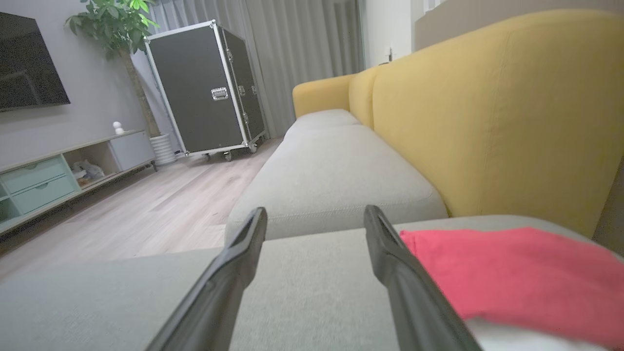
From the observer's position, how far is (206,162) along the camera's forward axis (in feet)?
9.22

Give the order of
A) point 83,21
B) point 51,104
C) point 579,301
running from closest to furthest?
point 579,301, point 51,104, point 83,21

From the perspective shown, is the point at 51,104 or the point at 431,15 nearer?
the point at 431,15

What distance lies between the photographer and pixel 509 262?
0.19 m

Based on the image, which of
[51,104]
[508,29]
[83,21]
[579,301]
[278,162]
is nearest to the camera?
[579,301]

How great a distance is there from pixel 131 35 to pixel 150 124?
3.102 feet

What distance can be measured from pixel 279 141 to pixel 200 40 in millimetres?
1406

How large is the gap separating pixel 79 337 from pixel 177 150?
3751mm

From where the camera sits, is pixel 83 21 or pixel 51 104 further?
pixel 83 21

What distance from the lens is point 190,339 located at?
5.5 cm

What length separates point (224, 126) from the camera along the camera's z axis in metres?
2.47

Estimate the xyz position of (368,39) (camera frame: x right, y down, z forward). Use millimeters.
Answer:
(649, -1791, 2735)

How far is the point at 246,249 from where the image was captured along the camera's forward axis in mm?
84

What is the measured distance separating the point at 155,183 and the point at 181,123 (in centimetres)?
66.4

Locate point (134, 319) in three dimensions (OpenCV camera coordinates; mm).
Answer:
(-215, 150, 281)

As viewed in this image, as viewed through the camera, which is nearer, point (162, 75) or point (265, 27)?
point (162, 75)

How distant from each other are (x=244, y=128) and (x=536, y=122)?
96.30 inches

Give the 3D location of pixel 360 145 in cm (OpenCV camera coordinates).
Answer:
(19.5, -20.0, 96.3)

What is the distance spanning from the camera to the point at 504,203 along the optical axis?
482mm

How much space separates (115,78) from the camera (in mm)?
2714

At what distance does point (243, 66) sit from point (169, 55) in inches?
30.56

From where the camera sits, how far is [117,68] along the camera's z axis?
9.009 ft

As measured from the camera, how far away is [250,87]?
2.88 m
